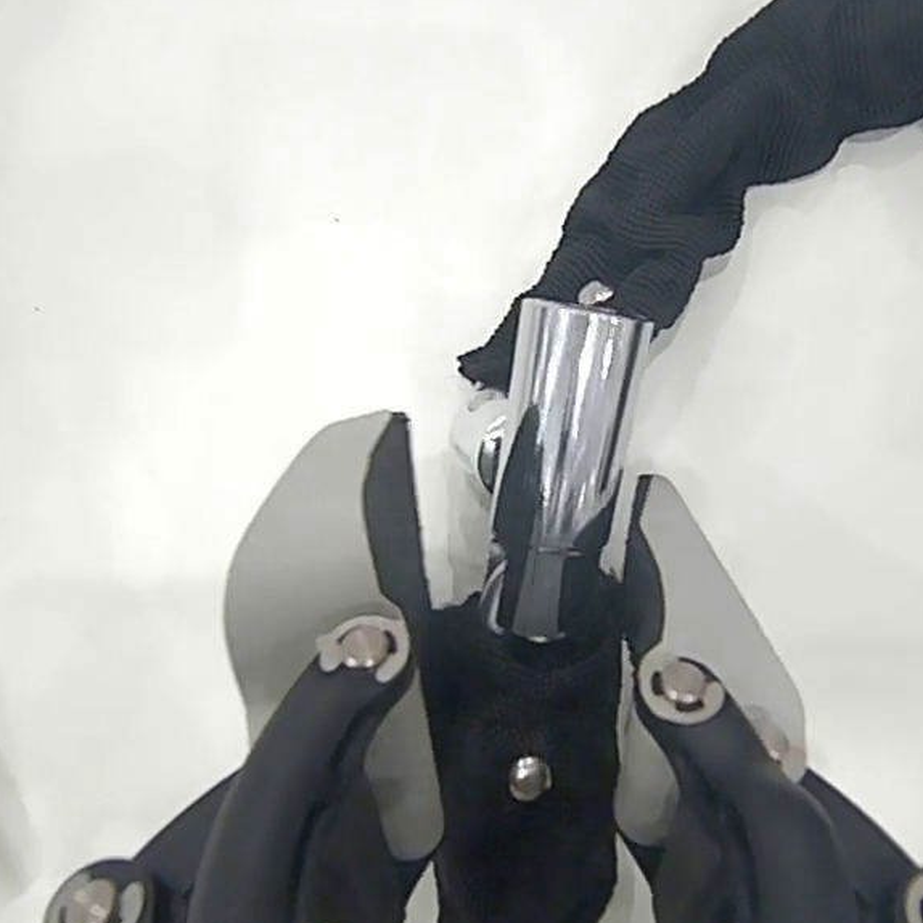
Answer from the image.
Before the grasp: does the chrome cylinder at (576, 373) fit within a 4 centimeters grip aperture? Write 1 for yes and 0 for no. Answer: 1
